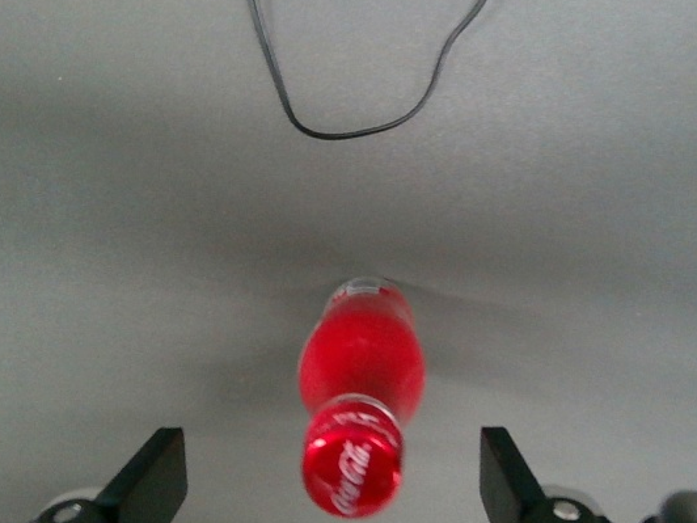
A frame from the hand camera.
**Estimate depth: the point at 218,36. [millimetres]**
Maybe 289 mm.

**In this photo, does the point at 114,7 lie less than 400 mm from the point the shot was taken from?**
yes

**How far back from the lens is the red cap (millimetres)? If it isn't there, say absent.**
The camera is 118 mm from the red cap.

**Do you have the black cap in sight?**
no

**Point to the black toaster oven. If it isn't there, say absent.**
absent

